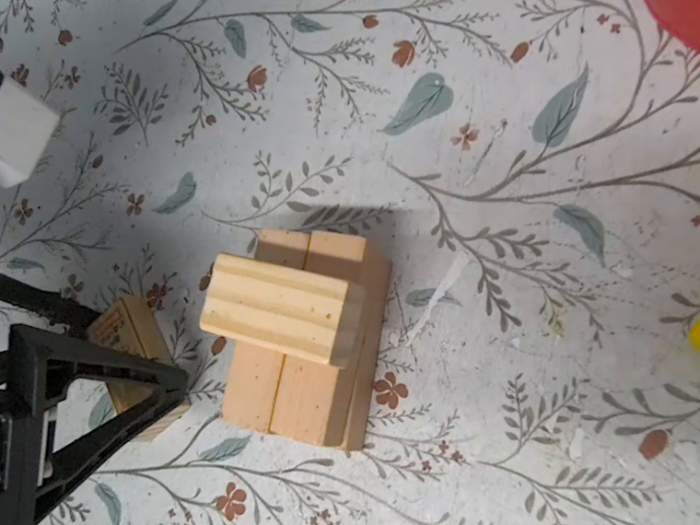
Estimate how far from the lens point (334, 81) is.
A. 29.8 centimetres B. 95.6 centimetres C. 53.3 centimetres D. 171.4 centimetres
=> A
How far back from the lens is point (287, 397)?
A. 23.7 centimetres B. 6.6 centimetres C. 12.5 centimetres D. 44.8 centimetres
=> A
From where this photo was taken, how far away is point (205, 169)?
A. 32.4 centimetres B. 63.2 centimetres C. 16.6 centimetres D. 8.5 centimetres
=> A
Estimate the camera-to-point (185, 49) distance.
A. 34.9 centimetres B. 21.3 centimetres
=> A
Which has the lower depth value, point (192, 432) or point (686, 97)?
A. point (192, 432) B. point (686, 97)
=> B
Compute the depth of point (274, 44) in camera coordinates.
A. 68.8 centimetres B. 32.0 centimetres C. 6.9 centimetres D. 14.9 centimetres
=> B
